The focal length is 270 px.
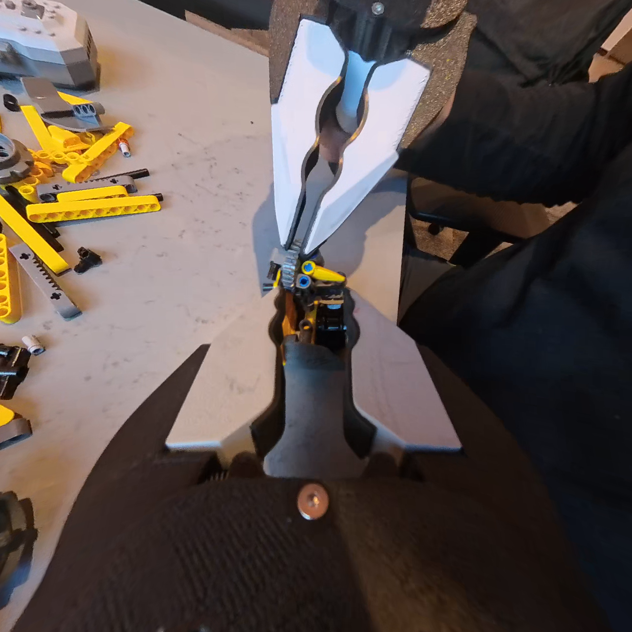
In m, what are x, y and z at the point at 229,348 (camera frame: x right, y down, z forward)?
(-0.030, 0.011, 0.092)

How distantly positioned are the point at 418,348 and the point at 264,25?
0.45 meters

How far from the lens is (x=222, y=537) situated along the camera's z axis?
0.148ft

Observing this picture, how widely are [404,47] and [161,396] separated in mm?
178

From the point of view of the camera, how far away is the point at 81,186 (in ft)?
0.59

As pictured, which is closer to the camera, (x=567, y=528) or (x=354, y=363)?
(x=354, y=363)

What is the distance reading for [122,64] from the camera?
0.25 metres

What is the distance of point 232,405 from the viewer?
0.07 meters

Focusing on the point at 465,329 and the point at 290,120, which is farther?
the point at 465,329

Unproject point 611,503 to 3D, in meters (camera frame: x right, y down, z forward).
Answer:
(0.132, 0.084, 0.118)

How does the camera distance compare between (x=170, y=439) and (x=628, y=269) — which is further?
(x=628, y=269)

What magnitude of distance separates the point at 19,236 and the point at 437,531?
9.46 inches

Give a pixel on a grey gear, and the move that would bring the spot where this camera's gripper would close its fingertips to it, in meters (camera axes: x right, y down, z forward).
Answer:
(290,270), offset (-0.013, -0.008, -0.020)

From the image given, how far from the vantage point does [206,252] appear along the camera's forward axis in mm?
192

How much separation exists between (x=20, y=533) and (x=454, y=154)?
374mm

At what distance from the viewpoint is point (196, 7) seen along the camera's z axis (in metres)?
0.33

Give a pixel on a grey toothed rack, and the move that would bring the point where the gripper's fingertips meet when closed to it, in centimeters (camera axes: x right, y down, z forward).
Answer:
(44, 280), offset (-15.3, -0.5, -0.3)

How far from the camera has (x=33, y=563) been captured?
0.363 ft

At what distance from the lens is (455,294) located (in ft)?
0.77

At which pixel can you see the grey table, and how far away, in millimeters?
[191,307], 173 millimeters
